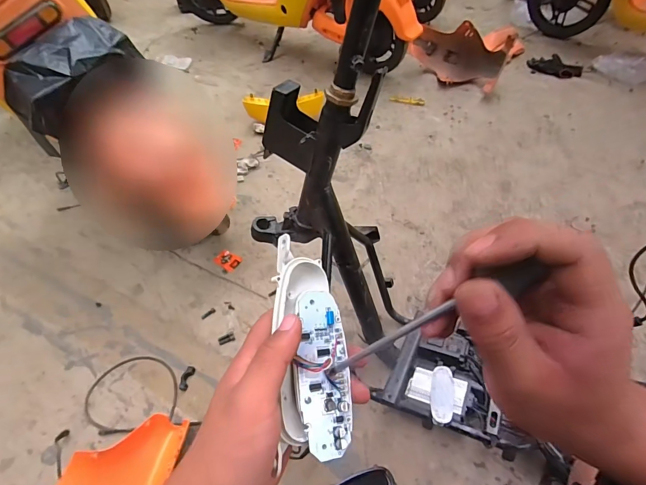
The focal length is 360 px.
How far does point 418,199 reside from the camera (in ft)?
3.775

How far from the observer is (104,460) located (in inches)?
24.52

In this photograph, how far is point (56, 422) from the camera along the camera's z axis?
2.441ft

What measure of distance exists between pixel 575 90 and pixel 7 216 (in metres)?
2.329

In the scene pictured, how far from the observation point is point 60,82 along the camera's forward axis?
0.682m

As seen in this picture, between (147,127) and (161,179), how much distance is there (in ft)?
0.383

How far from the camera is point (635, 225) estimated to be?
41.95 inches

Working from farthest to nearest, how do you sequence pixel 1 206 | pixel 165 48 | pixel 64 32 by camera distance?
pixel 165 48, pixel 1 206, pixel 64 32

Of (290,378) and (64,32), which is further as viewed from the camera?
(64,32)

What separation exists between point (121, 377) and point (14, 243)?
0.649m

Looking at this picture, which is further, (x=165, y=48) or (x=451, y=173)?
(x=165, y=48)

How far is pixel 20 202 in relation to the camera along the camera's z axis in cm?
122.1

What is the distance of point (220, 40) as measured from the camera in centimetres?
216.4

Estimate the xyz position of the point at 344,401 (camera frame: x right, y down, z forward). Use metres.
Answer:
(0.015, 0.113, 0.251)

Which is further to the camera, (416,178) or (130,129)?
(416,178)

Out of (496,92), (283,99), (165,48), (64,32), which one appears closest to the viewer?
(283,99)

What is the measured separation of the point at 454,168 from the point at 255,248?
29.73 inches

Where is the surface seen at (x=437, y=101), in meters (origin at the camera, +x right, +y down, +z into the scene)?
(0.511, -0.629, 1.583)

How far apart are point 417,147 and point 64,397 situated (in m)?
1.283

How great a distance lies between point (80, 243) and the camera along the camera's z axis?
109.1cm

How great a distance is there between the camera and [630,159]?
128.3cm

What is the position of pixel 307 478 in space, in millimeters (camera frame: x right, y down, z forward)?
(-28, 431, 647)

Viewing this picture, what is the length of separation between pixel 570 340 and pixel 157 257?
104.8cm
